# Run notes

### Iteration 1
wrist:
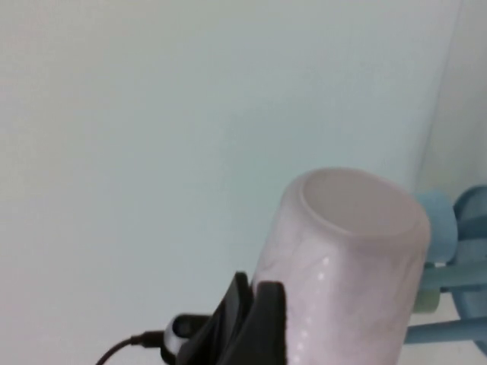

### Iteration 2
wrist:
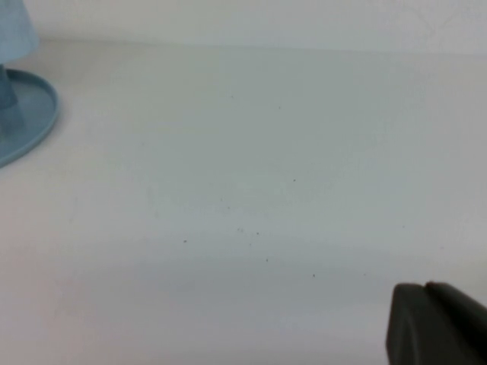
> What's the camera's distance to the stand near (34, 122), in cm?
About 40.2 cm
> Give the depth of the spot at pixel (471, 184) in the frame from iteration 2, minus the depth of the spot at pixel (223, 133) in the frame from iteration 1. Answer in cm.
-10.2 cm
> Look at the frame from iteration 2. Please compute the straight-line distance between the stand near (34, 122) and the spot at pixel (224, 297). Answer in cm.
About 24.1 cm
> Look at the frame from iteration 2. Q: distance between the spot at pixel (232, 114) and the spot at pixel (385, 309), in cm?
About 22.2 cm
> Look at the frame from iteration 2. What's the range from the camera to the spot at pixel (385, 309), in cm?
About 28.1 cm
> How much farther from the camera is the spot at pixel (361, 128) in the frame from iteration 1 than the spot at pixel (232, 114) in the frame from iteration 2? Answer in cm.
8.0 cm
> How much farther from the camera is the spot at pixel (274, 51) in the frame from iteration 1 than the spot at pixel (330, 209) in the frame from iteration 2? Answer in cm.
12.3 cm
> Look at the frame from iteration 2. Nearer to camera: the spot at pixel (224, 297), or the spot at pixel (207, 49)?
The spot at pixel (224, 297)
